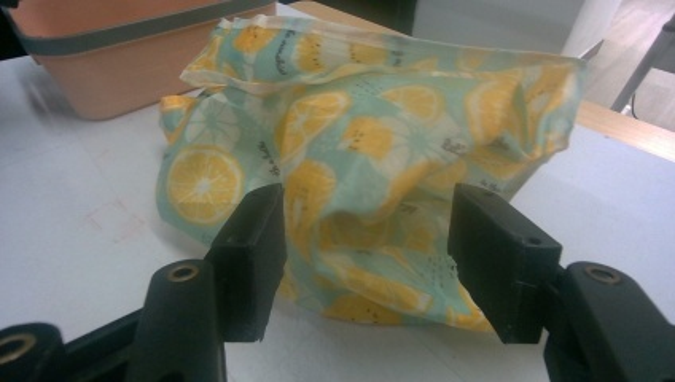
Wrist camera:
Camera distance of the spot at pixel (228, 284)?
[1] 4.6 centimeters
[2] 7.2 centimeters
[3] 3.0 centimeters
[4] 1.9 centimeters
2
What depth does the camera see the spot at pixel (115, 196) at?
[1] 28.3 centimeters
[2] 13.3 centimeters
1
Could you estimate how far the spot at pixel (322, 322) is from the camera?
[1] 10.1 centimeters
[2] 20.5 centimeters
2
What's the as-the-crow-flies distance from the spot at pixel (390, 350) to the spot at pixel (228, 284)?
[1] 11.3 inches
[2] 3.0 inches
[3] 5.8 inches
3
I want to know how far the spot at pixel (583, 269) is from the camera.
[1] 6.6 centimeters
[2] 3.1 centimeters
1
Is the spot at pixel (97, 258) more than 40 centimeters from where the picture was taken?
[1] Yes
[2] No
2
